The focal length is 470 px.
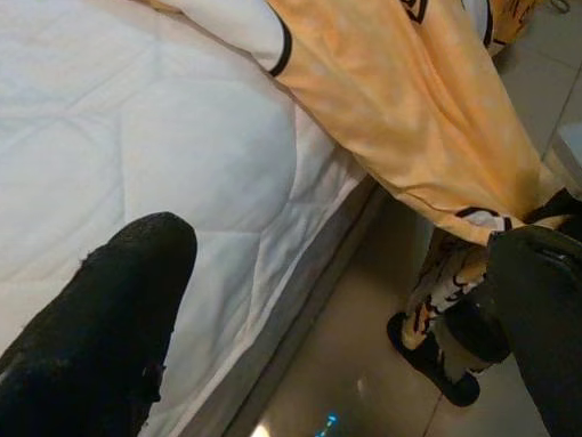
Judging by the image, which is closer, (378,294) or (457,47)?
(457,47)

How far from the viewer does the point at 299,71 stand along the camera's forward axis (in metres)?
0.319

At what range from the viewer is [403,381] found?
82.2 cm

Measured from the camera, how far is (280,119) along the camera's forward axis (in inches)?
13.23

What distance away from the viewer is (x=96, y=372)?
0.064 m

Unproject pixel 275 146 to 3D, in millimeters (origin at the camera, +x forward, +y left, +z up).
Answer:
(332, 11, 51)

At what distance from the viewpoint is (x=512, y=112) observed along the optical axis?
375 mm

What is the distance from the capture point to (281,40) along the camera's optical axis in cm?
31.7

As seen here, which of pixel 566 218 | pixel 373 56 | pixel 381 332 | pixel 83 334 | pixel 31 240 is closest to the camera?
pixel 83 334

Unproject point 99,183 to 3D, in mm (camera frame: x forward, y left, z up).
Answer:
(286, 116, 22)

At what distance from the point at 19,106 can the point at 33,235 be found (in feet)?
0.301

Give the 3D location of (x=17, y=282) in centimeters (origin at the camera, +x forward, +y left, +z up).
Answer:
(26.2, 15.1, -3.5)

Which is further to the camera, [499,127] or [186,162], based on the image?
[499,127]

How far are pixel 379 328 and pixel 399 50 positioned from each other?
58.6 cm

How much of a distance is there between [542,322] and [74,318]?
0.239ft

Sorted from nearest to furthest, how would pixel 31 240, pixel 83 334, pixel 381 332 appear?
pixel 83 334, pixel 31 240, pixel 381 332

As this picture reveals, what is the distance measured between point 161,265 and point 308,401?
2.587 ft

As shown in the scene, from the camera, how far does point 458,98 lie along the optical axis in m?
0.366

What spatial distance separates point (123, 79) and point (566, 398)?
1.023 ft

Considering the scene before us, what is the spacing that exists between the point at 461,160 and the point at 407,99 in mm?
66

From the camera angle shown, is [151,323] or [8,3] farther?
[8,3]

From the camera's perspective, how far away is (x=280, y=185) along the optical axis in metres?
0.337

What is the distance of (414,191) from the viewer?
0.367 meters
